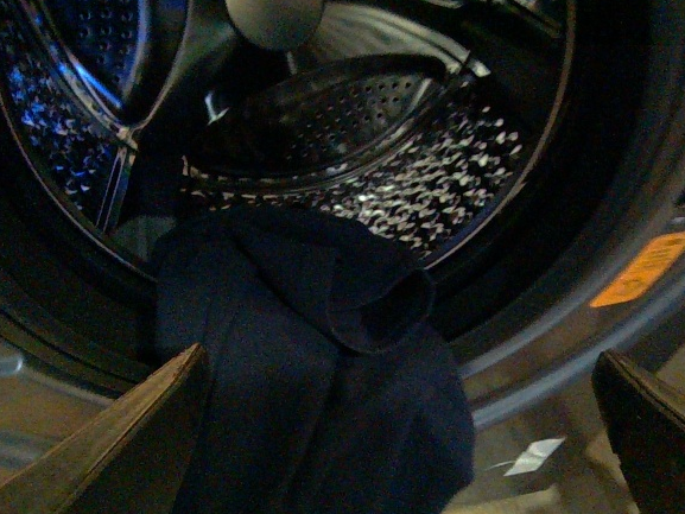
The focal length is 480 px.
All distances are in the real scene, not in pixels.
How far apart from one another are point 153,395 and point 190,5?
0.559m

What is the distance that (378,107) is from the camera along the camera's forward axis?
669 millimetres

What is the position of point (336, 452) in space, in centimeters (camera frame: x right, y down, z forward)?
(-0.4, 12.2, 29.1)

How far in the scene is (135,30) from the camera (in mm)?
547

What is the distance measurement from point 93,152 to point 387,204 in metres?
0.371

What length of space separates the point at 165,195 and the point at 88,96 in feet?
0.468

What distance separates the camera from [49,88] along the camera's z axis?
52.9 centimetres

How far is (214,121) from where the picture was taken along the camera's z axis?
62.5cm

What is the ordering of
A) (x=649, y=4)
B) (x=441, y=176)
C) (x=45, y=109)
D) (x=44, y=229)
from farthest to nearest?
(x=441, y=176), (x=45, y=109), (x=44, y=229), (x=649, y=4)

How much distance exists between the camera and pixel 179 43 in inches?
21.88

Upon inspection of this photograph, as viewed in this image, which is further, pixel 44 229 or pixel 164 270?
pixel 164 270

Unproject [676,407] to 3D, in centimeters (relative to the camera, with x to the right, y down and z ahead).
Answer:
(5.5, 2.5, 7.6)

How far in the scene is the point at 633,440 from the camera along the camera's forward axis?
8.3cm

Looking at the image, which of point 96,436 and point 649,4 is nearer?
point 96,436

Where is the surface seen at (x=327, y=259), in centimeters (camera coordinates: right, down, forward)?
(-1.1, 0.2, 32.9)

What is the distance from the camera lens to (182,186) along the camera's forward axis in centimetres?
63.4

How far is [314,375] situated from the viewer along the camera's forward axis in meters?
0.291

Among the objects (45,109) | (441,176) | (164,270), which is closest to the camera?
(164,270)

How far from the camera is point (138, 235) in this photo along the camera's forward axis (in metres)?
0.513

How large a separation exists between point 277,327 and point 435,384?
0.109 m

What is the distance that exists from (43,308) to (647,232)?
33.6cm

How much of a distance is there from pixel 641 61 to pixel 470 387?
24.2 centimetres

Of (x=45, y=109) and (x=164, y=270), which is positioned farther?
(x=45, y=109)
